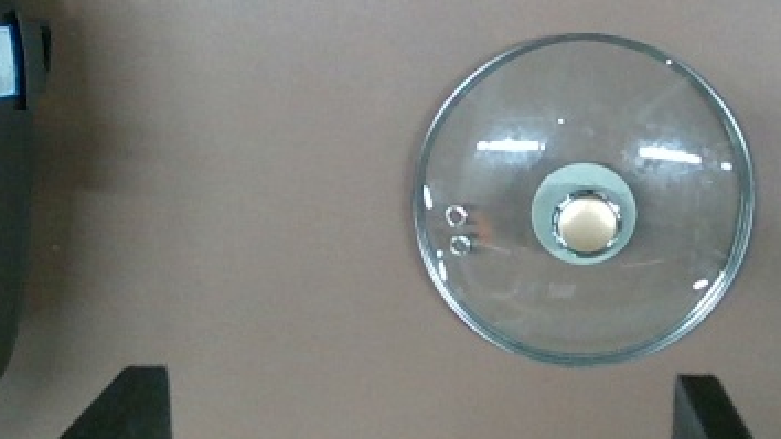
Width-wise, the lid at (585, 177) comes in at twenty-four centimetres.
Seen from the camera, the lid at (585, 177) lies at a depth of fifty-eight centimetres.
